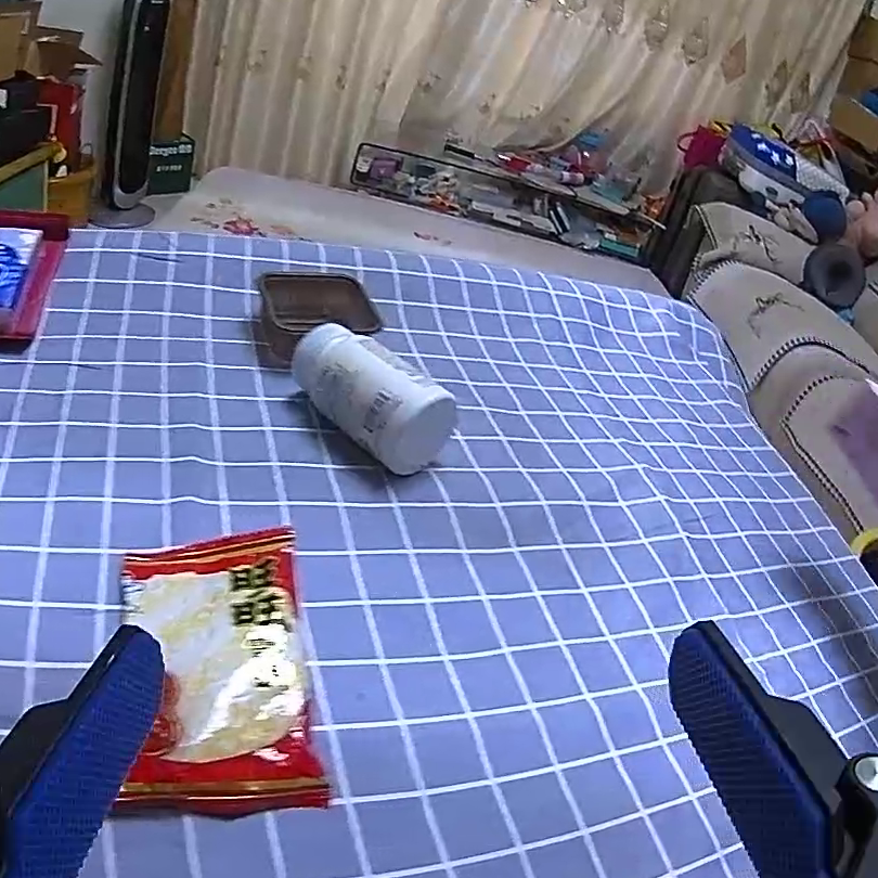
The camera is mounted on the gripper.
Would getting the brown tray at (x=296, y=301) to the red snack packet at (x=230, y=743) involve moving it closer to the camera or farther from the camera?
A: closer
B: farther
Answer:
A
Direction in the image for moving the red snack packet at (x=230, y=743) to the brown tray at (x=296, y=301)? Select up or down.
A: up
B: down
Answer:
A
To reach the red snack packet at (x=230, y=743), which way would the white bottle at (x=381, y=400) need to slide across the image, right or left?
A: right
B: left
Answer:
B
From the camera's point of view, does the white bottle at (x=381, y=400) need to move closer or farther to get to the red snack packet at (x=230, y=743)?
A: farther
B: closer
Answer:
B
Robot gripper fingers open to 6 cm: is the white bottle at (x=381, y=400) narrow enough to fit between them?
A: Yes
B: No
Answer:
A
In the frame, which way do you look from the white bottle at (x=381, y=400) to find the red snack packet at (x=230, y=743): down or up?
A: up
B: down
Answer:
B
